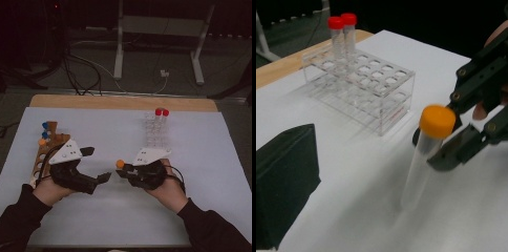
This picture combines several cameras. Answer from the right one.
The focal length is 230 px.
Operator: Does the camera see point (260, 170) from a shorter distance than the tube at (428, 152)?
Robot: yes
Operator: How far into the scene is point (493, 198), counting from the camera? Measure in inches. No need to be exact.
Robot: Close to 10 inches.
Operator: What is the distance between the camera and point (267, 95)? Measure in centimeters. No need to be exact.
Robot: Maybe 39 centimeters.
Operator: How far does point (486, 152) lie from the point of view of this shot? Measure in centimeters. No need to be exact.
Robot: Approximately 31 centimeters.
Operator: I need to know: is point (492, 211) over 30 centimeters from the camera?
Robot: no
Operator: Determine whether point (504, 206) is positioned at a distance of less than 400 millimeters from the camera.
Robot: yes
